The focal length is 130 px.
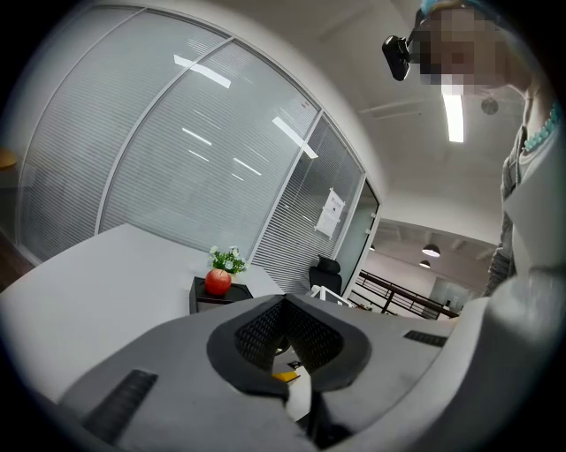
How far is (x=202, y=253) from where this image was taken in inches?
30.50

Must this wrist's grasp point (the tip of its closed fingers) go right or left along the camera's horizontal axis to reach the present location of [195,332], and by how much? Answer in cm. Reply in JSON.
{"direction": "left", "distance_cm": 5.0}

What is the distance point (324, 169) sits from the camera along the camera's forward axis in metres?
1.31

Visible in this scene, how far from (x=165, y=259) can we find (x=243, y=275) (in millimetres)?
440

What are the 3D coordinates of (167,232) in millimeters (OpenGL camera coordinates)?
(-745, -37, -691)

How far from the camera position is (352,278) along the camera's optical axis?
224.1cm

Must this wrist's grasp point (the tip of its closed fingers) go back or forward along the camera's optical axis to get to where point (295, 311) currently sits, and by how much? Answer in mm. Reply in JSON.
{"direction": "back", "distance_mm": 23}

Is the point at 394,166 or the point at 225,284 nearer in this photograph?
the point at 225,284

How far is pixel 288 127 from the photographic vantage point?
0.99 m

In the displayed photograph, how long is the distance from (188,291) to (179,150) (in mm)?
804

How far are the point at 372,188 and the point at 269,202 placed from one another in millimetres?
1918

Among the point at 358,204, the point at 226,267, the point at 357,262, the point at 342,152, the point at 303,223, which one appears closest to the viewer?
the point at 226,267

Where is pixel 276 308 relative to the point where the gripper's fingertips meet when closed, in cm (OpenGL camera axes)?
(-1.4, -0.8, 2.0)

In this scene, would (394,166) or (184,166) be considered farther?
(394,166)

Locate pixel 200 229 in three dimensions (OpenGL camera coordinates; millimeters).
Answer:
(-564, -21, -809)

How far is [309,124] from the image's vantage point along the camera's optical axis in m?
1.09

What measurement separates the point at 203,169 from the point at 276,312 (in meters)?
0.94

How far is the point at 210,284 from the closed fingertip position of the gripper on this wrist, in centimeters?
35.5

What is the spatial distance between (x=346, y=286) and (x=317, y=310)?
2692 millimetres

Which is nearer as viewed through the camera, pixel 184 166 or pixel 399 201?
pixel 184 166

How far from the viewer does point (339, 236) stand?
1.70 meters

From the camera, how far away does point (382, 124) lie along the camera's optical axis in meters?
1.81

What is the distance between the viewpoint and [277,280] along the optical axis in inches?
49.34

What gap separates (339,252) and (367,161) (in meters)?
1.50

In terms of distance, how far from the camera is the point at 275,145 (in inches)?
37.97

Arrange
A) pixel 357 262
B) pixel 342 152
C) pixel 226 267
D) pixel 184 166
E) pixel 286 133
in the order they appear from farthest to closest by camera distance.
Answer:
pixel 357 262
pixel 342 152
pixel 286 133
pixel 184 166
pixel 226 267

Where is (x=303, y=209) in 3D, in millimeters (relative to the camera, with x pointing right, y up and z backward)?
(186, 166, -1264)
